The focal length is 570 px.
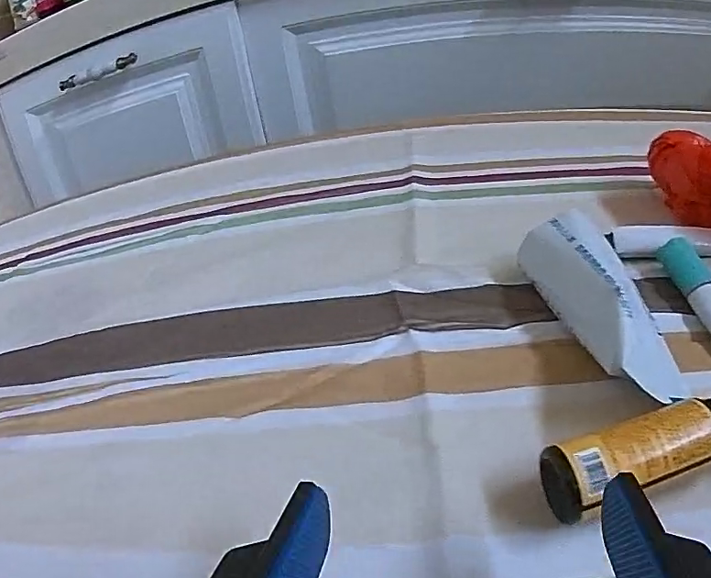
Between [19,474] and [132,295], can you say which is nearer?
[19,474]

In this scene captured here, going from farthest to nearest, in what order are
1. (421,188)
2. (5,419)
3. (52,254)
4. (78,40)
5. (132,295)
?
(78,40) → (52,254) → (421,188) → (132,295) → (5,419)

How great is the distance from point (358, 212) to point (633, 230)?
15.3 cm

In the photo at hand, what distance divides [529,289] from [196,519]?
0.162 m

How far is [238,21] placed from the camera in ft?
2.128

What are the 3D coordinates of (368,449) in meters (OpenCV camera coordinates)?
(0.004, 0.052, 0.180)

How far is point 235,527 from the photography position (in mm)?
164

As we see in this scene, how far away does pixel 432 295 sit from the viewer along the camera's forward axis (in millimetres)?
242

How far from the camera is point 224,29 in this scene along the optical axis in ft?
2.131

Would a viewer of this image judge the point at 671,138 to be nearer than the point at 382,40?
Yes

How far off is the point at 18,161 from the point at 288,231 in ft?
2.142

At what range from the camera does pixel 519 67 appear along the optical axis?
0.685m

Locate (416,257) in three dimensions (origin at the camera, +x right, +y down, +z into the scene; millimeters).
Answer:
(29, -15, 270)

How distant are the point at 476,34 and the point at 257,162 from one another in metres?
0.397

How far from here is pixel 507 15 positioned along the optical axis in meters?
0.644

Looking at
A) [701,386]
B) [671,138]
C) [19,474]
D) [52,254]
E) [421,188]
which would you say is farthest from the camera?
[52,254]

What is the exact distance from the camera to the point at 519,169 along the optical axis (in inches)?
13.30

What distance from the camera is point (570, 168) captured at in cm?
33.0

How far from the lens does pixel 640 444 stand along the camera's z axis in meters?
0.134

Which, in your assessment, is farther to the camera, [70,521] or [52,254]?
[52,254]

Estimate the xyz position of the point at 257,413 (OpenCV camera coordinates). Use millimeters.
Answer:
(-37, 45, 204)

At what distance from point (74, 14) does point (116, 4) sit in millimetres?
64

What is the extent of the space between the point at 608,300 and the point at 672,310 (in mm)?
52
